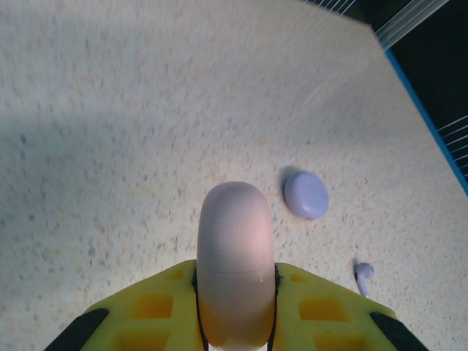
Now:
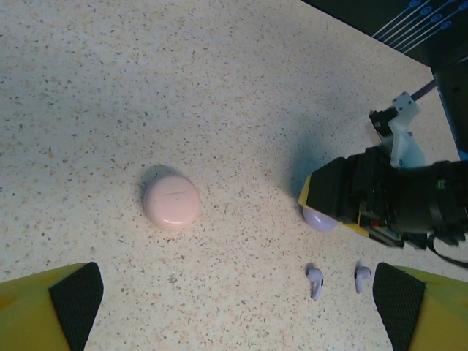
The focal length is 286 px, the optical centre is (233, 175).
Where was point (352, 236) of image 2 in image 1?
[341, 229]
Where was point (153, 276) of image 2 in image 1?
out of view
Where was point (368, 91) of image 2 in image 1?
[316, 60]
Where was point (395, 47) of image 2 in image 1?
[332, 8]
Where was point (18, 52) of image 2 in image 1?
out of view
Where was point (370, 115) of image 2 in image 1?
moved
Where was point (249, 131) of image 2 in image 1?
[187, 133]
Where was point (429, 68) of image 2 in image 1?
[370, 25]
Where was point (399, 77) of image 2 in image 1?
[343, 40]
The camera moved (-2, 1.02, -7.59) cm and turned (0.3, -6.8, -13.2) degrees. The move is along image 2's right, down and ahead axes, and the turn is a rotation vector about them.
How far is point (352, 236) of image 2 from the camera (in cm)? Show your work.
Match in image 1: (341, 229)
Lens distortion: small
With the camera's turn undone = (341, 229) rotated by (-0.3, 6.8, 13.2) degrees = (365, 262)
Disparity in y = 262 − 236 = 26 px
Pixels from centre = 262 − 175 = 87 px
Depth = (focal length × move down − pixels from centre × move ahead) / disparity = (286 × 1.02 − 87 × (-7.59)) / 26 = (291.72 − (-660.33)) / 26 = 952.05 / 26 = 36.6 cm
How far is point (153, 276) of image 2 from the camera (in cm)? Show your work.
Match in image 1: out of view, so can't triangulate
Depth ≈ 23.3 cm
